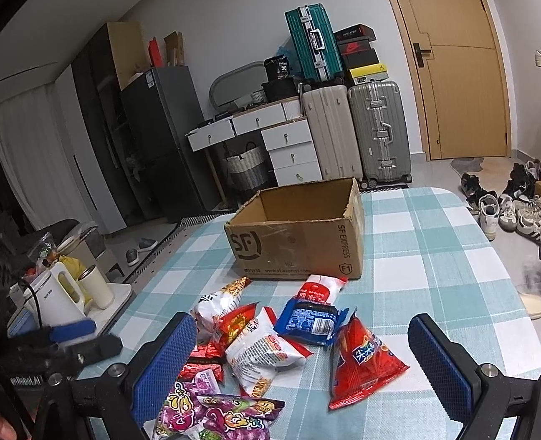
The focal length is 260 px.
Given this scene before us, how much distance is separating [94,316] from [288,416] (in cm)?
80.1

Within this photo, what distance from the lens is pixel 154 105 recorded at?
6.285 ft

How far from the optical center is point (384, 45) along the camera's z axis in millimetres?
1609

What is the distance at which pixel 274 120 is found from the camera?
176.9 centimetres

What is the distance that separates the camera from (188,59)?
2.137 meters

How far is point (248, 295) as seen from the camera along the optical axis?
401 mm

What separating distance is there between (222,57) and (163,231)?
1.747 metres

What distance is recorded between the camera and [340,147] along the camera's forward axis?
5.588 ft

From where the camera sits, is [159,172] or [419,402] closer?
[419,402]

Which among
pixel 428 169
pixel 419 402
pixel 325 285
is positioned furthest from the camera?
pixel 428 169

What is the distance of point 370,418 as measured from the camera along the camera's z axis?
169 millimetres

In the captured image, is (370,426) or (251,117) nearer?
(370,426)

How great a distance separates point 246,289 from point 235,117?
168.1 centimetres

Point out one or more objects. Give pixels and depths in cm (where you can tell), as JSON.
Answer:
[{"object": "blue packet", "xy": [312, 320], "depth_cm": 26.9}, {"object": "red bag", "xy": [362, 362], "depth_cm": 19.0}, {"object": "floor", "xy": [532, 340]}, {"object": "box", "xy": [299, 240], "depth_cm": 35.0}]

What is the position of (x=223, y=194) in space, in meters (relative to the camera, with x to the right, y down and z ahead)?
(-0.432, -0.232, 2.327)

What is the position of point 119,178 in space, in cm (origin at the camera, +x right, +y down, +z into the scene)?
(-176.5, -51.7, 257.8)

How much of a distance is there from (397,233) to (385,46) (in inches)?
79.80

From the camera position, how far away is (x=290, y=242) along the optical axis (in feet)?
1.172
